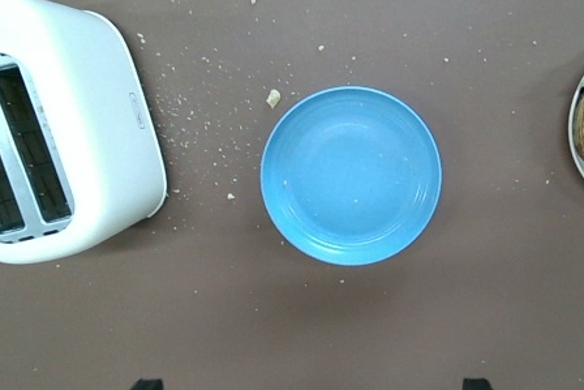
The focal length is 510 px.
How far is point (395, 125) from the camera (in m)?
0.554
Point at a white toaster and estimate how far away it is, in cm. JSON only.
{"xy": [43, 146], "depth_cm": 43.0}
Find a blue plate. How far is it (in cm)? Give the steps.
Pixel: (350, 159)
Endpoints: (261, 175), (441, 175)
Size in the image = 441 - 261 = 180 px
Physical size ~ 19.7 cm
Distance = focal length * physical size / size in the image = 510 * 19.7 / 180 = 55.8 cm
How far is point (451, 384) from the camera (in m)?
0.625
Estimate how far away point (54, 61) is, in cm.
39.8
